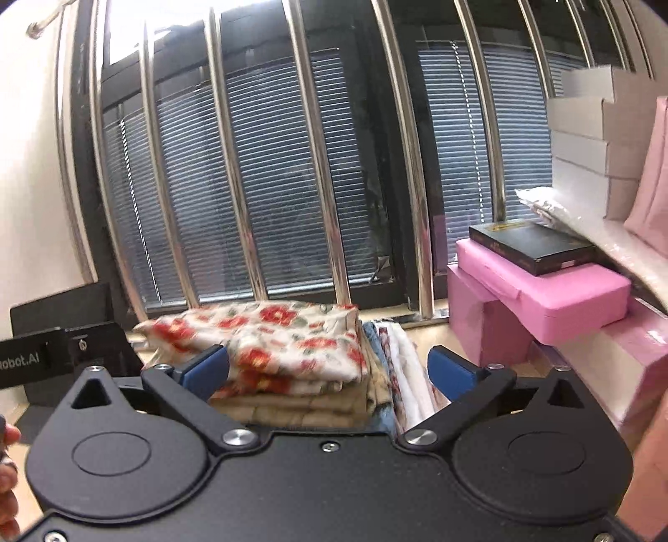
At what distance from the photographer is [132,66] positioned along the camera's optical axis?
38.7 cm

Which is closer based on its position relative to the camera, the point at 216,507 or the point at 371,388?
the point at 216,507

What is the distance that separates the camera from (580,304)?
0.193 metres

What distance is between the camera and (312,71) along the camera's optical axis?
1.179 feet

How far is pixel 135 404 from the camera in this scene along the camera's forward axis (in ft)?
0.237

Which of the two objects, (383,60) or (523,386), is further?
(383,60)

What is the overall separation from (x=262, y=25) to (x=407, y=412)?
543 millimetres

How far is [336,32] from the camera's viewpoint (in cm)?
37.5

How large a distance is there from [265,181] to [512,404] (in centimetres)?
47.7

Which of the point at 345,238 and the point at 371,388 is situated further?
the point at 345,238

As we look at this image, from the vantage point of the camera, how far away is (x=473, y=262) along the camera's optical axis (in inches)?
13.98

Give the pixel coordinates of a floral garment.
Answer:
(267, 334)

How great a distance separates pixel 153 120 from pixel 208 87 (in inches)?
4.13

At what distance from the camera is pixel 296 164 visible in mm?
472

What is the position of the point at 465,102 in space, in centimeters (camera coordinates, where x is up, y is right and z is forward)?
(28.3, 22.3, 42.3)

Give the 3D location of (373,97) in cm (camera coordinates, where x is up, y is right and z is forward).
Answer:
(26.6, 6.4, 41.5)

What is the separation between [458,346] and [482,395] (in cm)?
36.5

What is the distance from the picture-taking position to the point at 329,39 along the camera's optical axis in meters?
0.381
